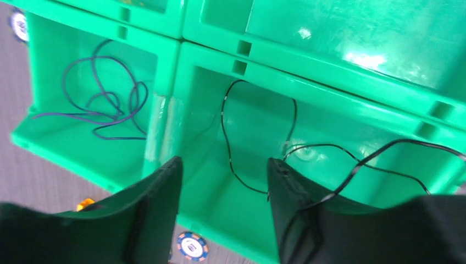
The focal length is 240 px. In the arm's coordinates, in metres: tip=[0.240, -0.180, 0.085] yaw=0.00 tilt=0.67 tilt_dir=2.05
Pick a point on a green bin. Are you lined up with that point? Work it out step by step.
Green bin: pixel (225, 213)
Where the gripper would land if lowered straight down: (254, 132)
Error right in the image ≈ -0.006 m
Error up in the image ≈ -0.047 m
Image right, in the arm's axes = (cos(yaw), sin(yaw)) = (cos(0.00), sin(0.00)) = (1.000, 0.000)
Image up, in the arm's axes = (-sin(yaw), cos(yaw)) = (0.000, 1.000)
Move = error right · image right + error up · image up = -0.006 · (1.000, 0.000) + (-0.047) · (0.000, 1.000) = (-0.006, -0.047) m
New position = tip + move = (0.240, -0.180) + (-0.006, -0.047) = (0.234, -0.227) m
Length of the move = √((-0.006)² + (-0.047)²) = 0.047 m
Lined up (within 0.02 m)? 0.047 ≥ 0.02, so no
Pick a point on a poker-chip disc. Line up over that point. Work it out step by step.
Poker-chip disc: pixel (193, 248)
Where the gripper would land if lowered straight down: (254, 132)
Error right in the image ≈ -0.072 m
Error up in the image ≈ -0.153 m
Image right, in the arm's axes = (cos(yaw), sin(yaw)) = (cos(0.00), sin(0.00)) = (1.000, 0.000)
Image up, in the arm's axes = (-sin(yaw), cos(yaw)) = (0.000, 1.000)
Move = error right · image right + error up · image up = -0.072 · (1.000, 0.000) + (-0.153) · (0.000, 1.000) = (-0.072, -0.153) m
New position = tip + move = (0.240, -0.180) + (-0.072, -0.153) = (0.168, -0.333) m
Length of the move = √((-0.072)² + (-0.153)²) = 0.169 m
Already lined up (within 0.02 m)? 0.169 ≥ 0.02, so no
